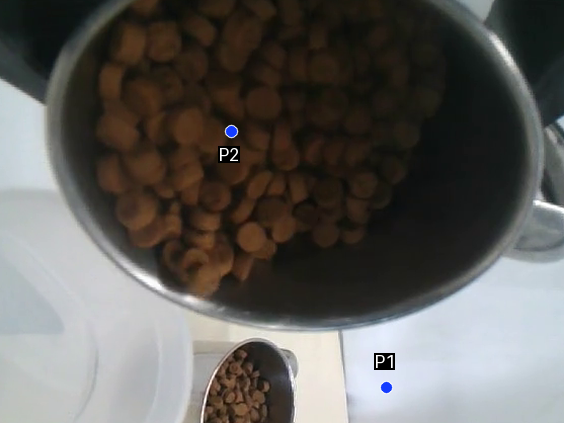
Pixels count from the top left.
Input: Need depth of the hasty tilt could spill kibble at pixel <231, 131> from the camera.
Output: About 10.7 cm
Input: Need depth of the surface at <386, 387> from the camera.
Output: About 46.6 cm
